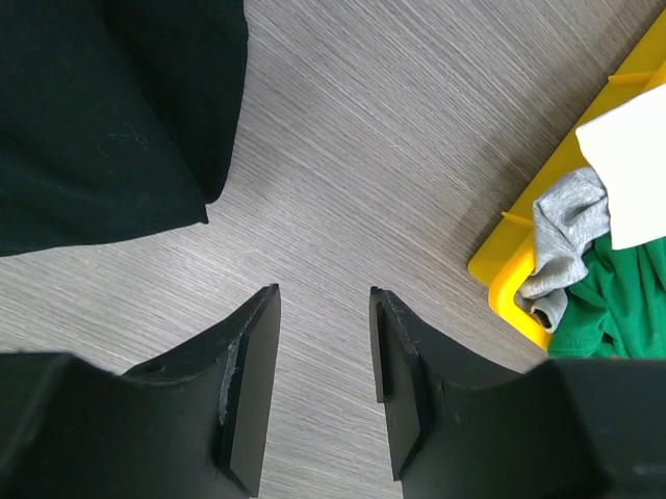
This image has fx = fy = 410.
lateral delta fingertips to the yellow bin located at (503,262)
11.8cm to the right

lateral delta fingertips to the white cloth located at (622,142)
17.4cm to the right

How far must I push the gripper forward so the fingertips line up with the yellow bin located at (503,262)?
9.1cm

Looking down the gripper's axis, how far ahead of the tips is the white cloth located at (622,142)?
12.2cm

